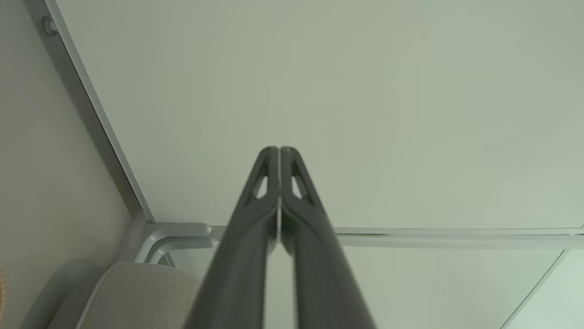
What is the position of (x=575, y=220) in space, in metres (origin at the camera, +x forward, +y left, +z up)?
(0.809, -0.681, -0.136)

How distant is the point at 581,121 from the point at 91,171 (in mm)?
1025

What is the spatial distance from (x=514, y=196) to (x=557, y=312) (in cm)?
58.1

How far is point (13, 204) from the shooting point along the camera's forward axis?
1.719 ft

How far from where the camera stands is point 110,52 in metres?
0.56

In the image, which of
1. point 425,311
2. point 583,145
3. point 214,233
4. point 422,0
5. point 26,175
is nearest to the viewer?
point 422,0

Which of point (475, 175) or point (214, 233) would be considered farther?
point (214, 233)

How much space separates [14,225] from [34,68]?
0.29 m

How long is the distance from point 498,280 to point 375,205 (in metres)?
0.49

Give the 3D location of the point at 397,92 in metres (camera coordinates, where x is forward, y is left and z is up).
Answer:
(0.600, -0.194, 0.133)

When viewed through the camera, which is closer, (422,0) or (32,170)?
(422,0)

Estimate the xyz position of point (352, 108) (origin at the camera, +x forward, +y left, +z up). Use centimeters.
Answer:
(62.6, -11.7, 11.0)

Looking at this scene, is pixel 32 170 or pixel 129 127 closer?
pixel 32 170

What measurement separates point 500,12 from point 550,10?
0.07 meters

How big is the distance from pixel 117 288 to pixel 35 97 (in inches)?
15.61

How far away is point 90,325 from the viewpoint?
0.56 m

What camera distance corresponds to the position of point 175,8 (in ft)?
1.66

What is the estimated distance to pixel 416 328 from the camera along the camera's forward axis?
3.896 ft

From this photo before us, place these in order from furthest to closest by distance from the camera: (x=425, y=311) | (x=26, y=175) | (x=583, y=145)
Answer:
(x=425, y=311) > (x=583, y=145) > (x=26, y=175)

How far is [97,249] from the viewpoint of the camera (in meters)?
0.77

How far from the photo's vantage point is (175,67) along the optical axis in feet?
1.89

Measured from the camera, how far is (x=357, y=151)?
69.7 cm

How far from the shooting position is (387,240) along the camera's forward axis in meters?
0.88
